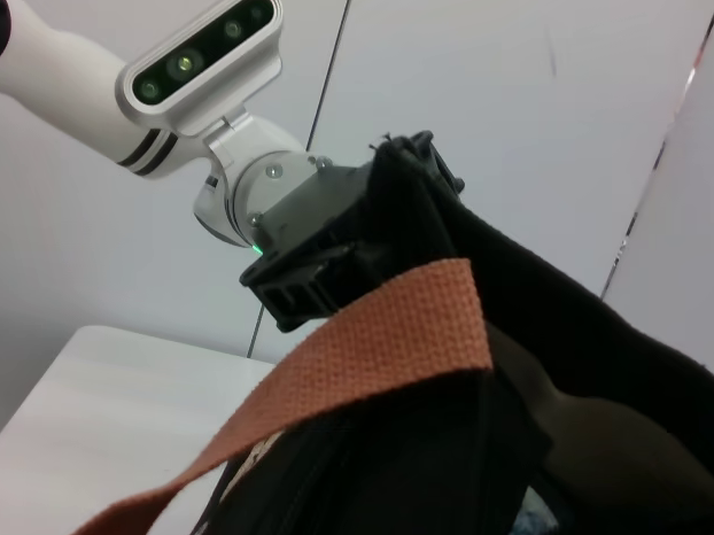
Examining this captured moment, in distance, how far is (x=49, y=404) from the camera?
60.4 cm

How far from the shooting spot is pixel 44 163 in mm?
710

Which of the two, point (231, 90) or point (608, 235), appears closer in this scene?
point (231, 90)

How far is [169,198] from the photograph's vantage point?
2.419 feet

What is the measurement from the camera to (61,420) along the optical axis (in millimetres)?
587

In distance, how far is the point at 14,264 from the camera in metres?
0.74

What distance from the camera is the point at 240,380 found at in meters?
0.73

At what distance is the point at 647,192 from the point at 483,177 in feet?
0.65

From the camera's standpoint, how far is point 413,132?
29.52 inches

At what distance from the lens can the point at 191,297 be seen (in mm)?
775

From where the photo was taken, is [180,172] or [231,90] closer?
[231,90]

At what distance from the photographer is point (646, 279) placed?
790mm

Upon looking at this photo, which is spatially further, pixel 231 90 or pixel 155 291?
pixel 155 291

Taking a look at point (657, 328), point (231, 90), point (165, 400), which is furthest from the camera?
point (657, 328)

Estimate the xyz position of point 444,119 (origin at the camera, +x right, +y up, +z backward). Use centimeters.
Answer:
(9.5, 15.9, -75.1)

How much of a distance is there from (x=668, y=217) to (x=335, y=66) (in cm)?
40.2

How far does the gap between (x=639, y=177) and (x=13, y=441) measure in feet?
2.26

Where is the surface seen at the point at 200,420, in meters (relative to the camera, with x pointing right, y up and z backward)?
(-0.143, -0.140, -0.638)

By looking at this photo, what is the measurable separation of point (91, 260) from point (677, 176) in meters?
0.65

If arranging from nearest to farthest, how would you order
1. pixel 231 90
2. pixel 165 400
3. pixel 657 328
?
pixel 231 90 → pixel 165 400 → pixel 657 328

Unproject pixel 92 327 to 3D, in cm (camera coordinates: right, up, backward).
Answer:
(-28.3, -6.5, -75.2)

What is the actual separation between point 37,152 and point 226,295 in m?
0.24

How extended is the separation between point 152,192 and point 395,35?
0.30 m
